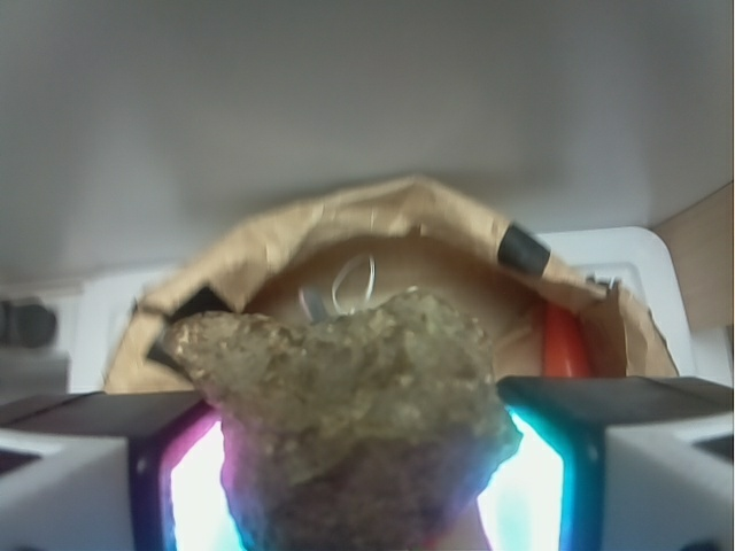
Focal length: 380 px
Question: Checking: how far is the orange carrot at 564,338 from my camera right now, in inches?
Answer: Close to 9 inches.

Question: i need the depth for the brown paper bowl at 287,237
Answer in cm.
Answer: Close to 16 centimetres.

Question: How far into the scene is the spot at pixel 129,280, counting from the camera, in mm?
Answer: Maybe 252 millimetres.

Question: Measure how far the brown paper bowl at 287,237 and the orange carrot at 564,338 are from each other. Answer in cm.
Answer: Around 17 centimetres, point to point.

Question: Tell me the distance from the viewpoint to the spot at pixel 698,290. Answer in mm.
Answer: About 223 millimetres from the camera.

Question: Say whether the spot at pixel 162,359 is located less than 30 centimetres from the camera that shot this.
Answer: Yes

